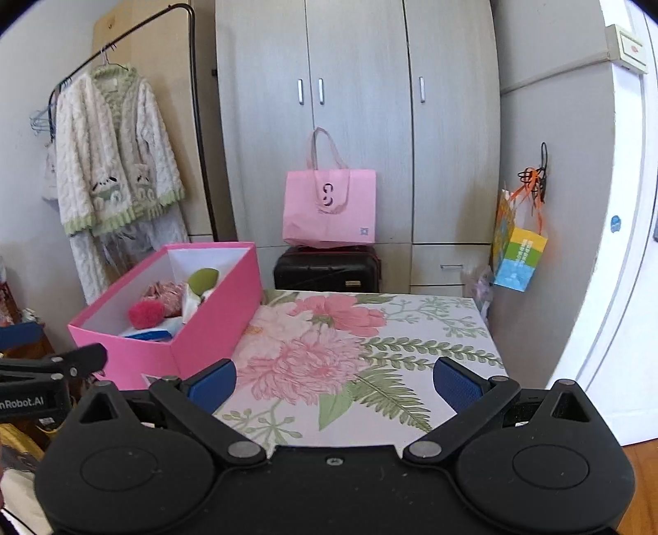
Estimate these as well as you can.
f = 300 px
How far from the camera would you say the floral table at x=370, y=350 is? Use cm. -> 42.9 cm
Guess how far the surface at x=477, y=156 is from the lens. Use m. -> 0.969 m
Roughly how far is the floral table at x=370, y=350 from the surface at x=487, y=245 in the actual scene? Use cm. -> 95.6 cm
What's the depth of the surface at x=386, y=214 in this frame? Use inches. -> 44.0 in
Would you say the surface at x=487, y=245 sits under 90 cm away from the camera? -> No
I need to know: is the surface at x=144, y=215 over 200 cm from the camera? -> No
